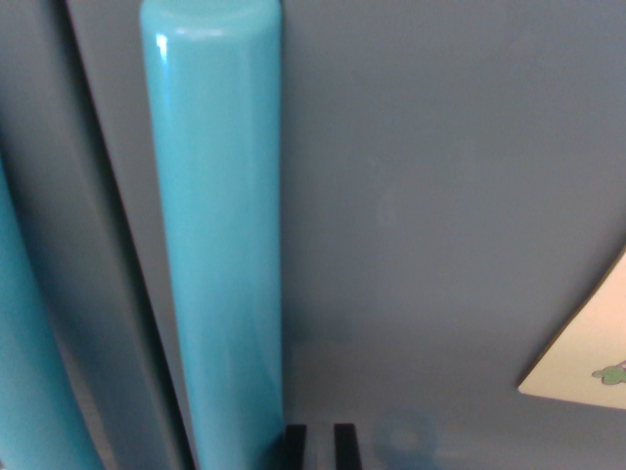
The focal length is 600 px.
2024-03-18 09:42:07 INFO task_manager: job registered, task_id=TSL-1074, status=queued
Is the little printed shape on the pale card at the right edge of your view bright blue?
No, the little printed shape on the card is green.
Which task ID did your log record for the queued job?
The log recorded the task ID TSL-1074.
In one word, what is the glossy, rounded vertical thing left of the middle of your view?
Handle
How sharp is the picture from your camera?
Slightly soft and blurry
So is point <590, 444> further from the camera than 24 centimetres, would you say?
no
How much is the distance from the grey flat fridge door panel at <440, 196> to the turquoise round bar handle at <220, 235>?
4 centimetres
